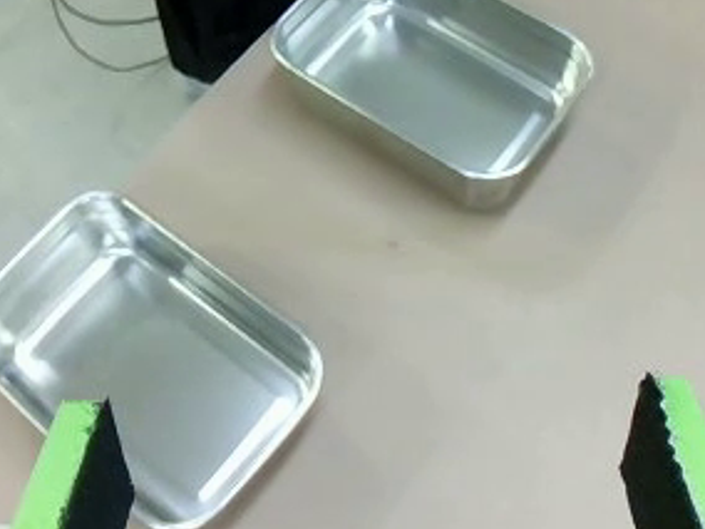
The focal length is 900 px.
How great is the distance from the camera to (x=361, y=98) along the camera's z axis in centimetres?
59.7

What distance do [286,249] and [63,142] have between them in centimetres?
128.6

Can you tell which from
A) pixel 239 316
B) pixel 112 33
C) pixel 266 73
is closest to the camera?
pixel 239 316

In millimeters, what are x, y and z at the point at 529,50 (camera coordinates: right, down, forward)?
(118, -139, 574)

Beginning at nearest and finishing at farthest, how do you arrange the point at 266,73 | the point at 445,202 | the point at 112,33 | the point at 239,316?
the point at 239,316 < the point at 445,202 < the point at 266,73 < the point at 112,33

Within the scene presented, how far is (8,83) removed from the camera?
177.1 centimetres

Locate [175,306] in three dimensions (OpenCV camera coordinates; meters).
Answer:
(-0.106, 0.026, 0.536)

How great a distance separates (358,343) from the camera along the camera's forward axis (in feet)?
1.729

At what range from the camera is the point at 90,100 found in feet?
5.706

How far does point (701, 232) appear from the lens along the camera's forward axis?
547 mm

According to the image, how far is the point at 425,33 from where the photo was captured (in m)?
0.616

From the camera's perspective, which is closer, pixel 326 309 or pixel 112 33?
pixel 326 309

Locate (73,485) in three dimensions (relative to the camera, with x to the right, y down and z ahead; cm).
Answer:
(-3.8, 3.1, 11.9)

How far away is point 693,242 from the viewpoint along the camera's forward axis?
54.5cm

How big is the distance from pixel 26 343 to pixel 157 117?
125.1 cm

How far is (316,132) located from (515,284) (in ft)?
0.539

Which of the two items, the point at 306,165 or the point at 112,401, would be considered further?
the point at 306,165

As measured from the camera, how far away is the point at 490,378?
51.5 centimetres

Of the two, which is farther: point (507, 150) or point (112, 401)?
point (507, 150)

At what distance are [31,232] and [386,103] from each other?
1.210 meters

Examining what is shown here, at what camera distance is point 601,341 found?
521 mm

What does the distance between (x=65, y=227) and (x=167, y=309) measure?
7.9cm

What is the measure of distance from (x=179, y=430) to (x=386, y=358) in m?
0.126
